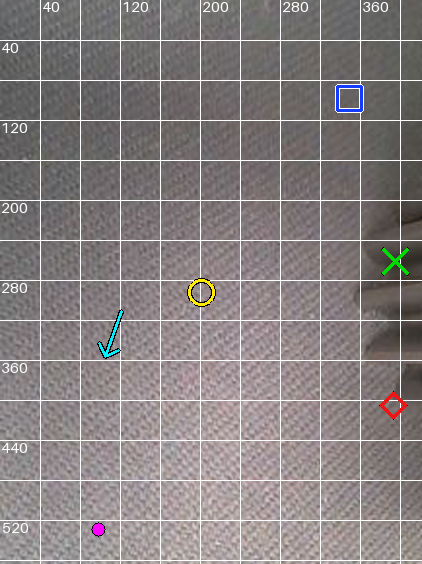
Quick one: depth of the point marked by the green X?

about 10.5cm

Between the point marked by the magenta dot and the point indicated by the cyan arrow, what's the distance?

about 2.2cm

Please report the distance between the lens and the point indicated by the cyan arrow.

about 9.9cm

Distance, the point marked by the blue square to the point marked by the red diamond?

about 4.6cm

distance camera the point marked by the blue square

about 11.2cm

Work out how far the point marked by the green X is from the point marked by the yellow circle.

about 2.8cm

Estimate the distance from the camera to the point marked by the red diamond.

about 10.9cm

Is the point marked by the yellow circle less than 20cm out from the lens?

yes

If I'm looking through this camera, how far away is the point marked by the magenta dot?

about 9.7cm

